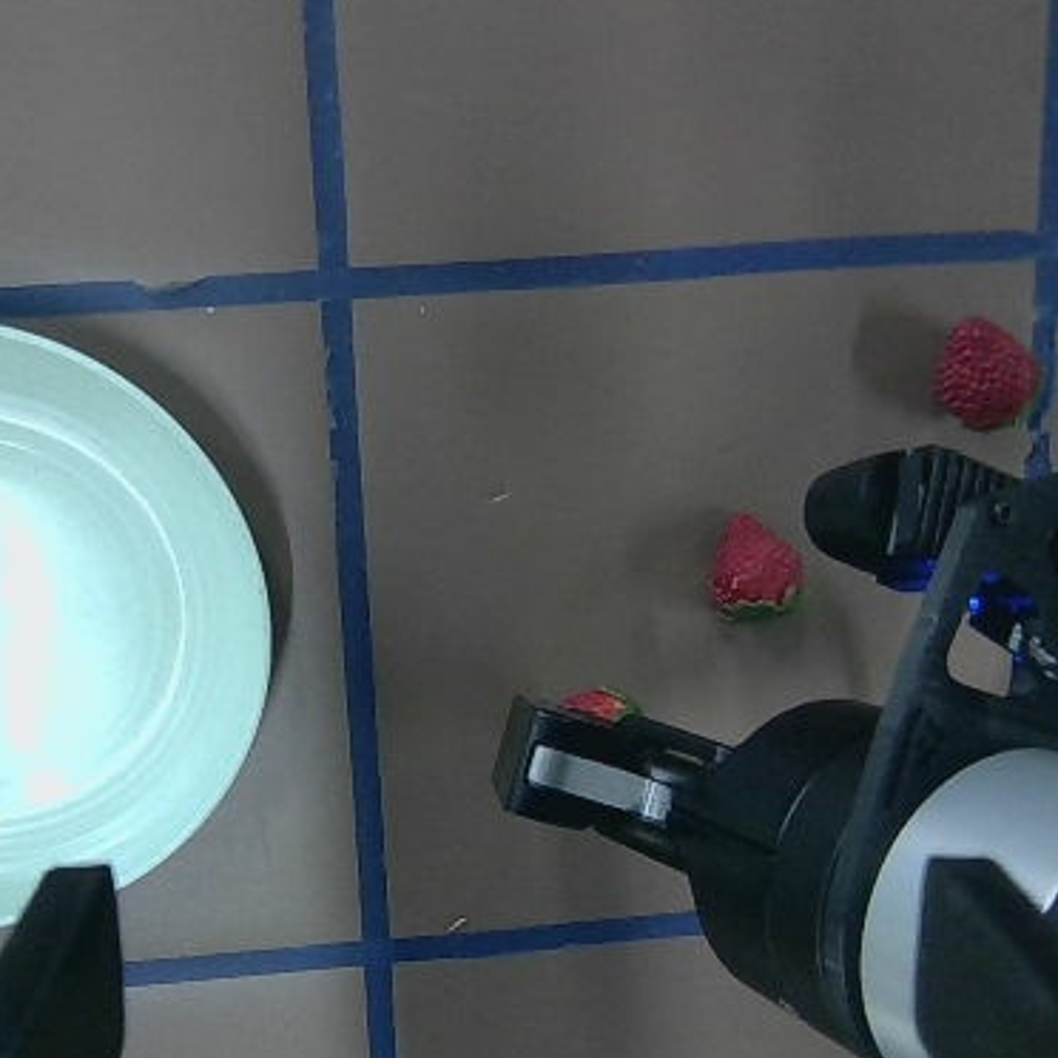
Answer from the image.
Q1. What's the grasp width for the small red strawberry seen at (988, 379)? Answer in a sentence.
A1. Width-wise, the small red strawberry seen at (988, 379) comes in at 33 millimeters.

Q2. How far away does the small red strawberry seen at (988, 379) sit from the point where this was shot? Answer in a sentence.
A2. From where the picture was taken, the small red strawberry seen at (988, 379) is about 426 millimeters away.

